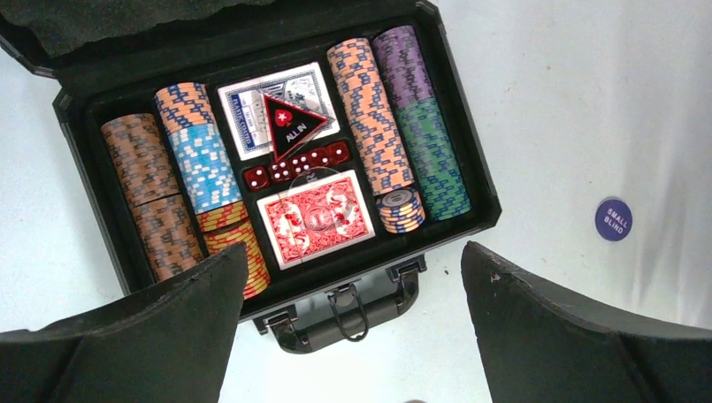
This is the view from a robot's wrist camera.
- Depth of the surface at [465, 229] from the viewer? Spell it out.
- thirty-four centimetres
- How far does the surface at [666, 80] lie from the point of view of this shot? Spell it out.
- forty-five centimetres
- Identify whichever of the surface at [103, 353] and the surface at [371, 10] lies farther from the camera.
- the surface at [371, 10]
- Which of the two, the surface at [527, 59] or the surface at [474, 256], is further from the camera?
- the surface at [527, 59]
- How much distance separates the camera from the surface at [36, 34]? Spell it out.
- twenty-five centimetres
